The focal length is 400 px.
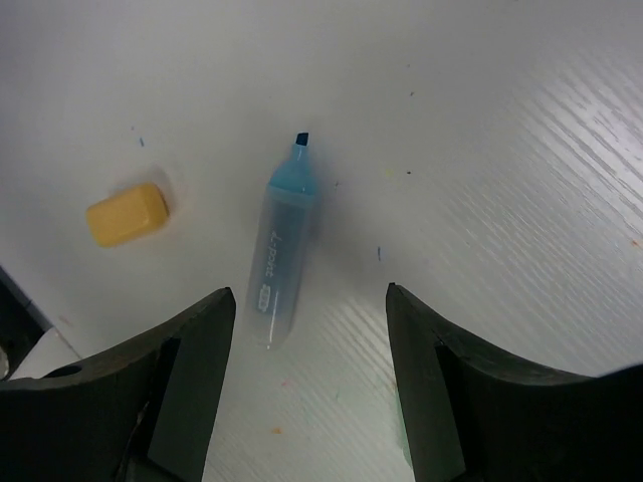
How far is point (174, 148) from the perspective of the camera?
0.198m

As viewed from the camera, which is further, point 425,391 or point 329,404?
point 329,404

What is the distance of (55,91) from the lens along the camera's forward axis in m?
0.212

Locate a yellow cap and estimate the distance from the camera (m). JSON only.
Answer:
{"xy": [127, 213], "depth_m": 0.195}

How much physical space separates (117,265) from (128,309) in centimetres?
2.6

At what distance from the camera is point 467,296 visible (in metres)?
0.173

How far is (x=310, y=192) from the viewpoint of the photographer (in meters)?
0.175

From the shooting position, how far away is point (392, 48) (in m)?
0.163

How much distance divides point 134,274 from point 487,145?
0.190 meters

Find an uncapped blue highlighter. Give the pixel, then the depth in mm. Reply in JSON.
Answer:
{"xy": [283, 251], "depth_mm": 182}

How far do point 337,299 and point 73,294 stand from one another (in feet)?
0.526

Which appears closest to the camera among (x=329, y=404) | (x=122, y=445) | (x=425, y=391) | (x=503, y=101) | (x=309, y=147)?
(x=122, y=445)

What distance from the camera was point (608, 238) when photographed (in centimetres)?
15.4

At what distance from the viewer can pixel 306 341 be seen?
19.7 cm

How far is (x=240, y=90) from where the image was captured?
0.184 metres

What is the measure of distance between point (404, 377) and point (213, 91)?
6.00 inches

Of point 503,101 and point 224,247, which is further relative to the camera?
point 224,247

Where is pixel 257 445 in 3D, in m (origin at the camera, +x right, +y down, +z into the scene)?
(-0.036, 0.110, 0.216)

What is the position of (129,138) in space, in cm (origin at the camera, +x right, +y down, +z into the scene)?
(-10.1, -5.5, 20.4)
